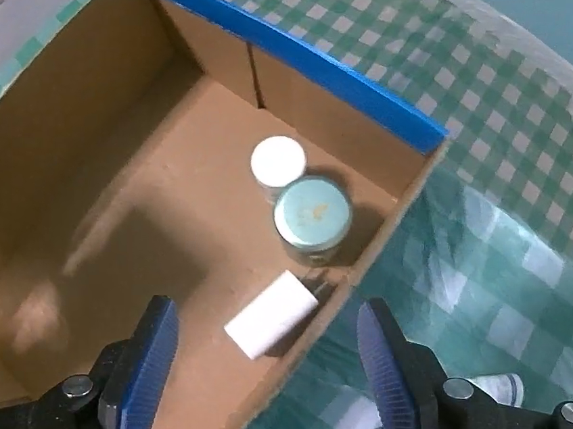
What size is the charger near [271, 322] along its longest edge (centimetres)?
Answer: 5.0 cm.
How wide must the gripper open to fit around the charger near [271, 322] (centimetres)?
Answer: 2.7 cm.
